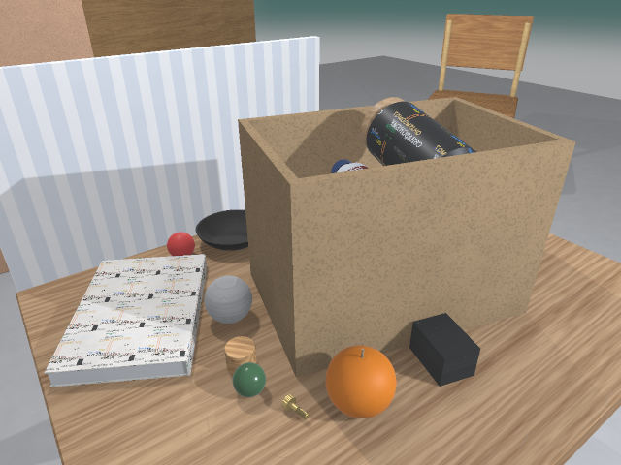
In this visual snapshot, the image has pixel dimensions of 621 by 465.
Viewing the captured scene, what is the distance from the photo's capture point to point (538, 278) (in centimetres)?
63.4

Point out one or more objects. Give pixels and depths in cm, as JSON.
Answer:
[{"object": "bolt", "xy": [291, 404], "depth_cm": 44.1}, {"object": "book", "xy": [133, 323], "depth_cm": 52.7}, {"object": "ball", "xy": [248, 380], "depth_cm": 44.2}, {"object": "block", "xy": [443, 349], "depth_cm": 46.4}]

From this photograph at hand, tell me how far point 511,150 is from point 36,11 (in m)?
1.738

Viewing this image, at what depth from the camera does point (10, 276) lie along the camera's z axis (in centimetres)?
183.3

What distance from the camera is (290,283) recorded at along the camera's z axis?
0.431 m

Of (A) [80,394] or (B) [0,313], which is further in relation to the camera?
(B) [0,313]

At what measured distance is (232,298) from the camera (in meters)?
0.525

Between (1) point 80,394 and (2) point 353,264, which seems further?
(1) point 80,394

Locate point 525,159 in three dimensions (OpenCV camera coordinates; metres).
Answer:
(0.209, -0.071, 0.449)

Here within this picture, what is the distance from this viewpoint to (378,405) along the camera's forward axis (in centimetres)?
41.0

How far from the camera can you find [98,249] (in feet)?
3.183

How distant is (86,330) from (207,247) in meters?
0.231

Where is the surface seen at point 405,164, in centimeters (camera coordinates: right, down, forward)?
(8.4, -6.1, 41.1)

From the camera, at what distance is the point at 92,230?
94.6cm

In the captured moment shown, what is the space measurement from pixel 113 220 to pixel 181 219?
15.1cm

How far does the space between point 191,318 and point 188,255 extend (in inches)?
5.50

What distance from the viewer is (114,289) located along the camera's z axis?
1.912 ft

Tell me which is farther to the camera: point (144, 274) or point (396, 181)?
point (144, 274)
